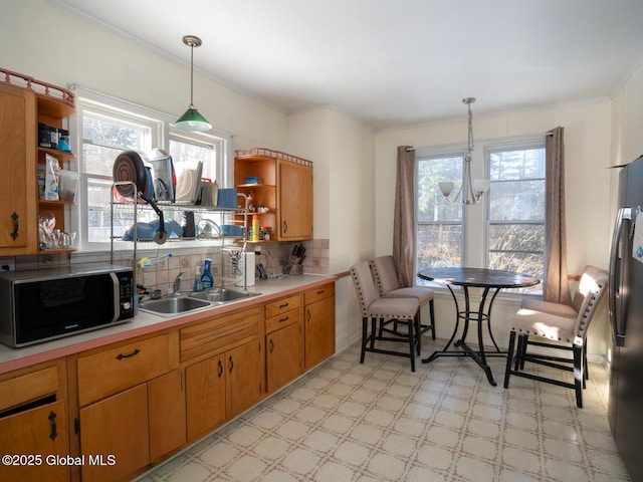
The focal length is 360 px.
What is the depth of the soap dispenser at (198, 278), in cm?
278.7
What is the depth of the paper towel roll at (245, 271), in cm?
295.9
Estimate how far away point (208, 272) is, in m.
2.828
